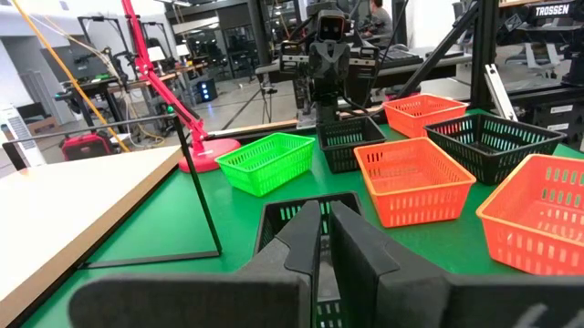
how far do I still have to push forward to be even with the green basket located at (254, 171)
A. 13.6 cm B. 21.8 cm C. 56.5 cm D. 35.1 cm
D
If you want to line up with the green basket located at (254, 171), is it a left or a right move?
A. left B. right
A
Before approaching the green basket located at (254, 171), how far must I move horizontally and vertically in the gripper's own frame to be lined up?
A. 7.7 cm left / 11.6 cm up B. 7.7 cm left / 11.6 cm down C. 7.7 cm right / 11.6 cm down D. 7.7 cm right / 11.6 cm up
B
